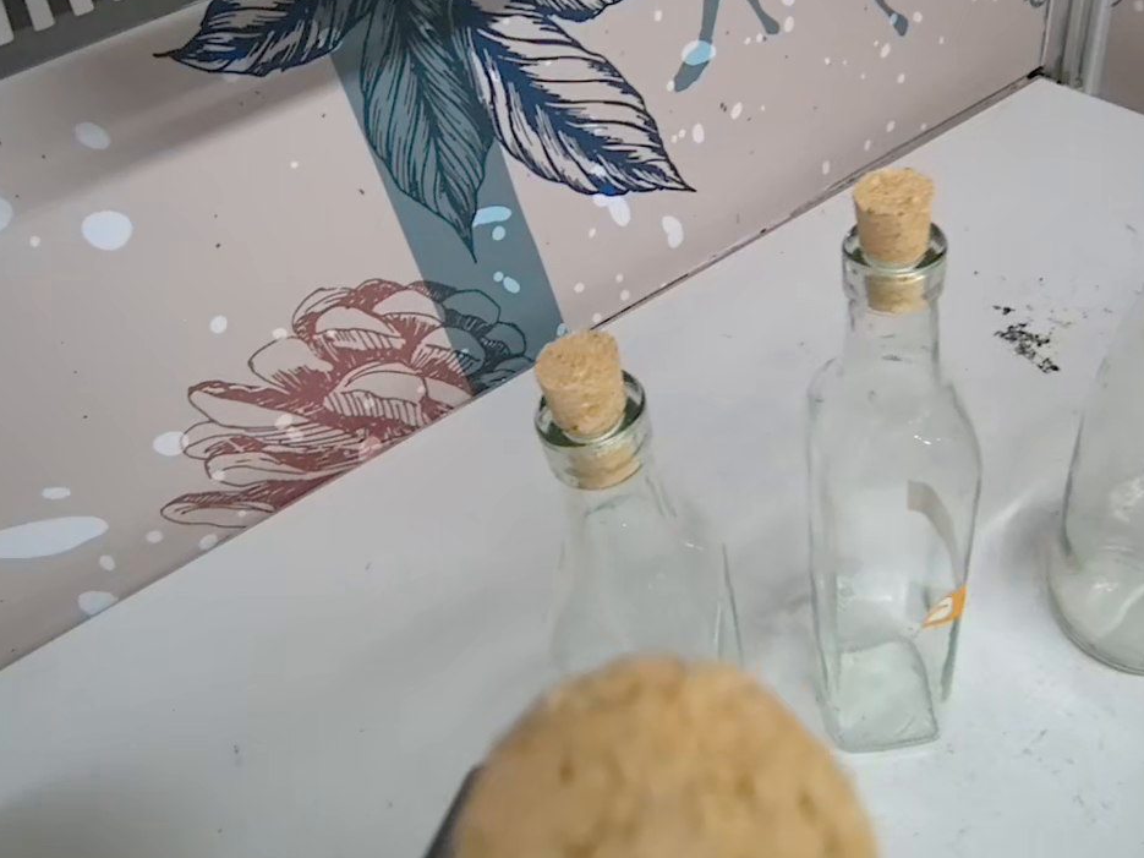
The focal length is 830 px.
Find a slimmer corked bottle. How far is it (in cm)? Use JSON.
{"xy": [896, 453], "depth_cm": 26.8}
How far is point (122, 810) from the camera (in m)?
0.43
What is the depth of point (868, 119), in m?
0.75
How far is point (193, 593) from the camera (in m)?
0.53
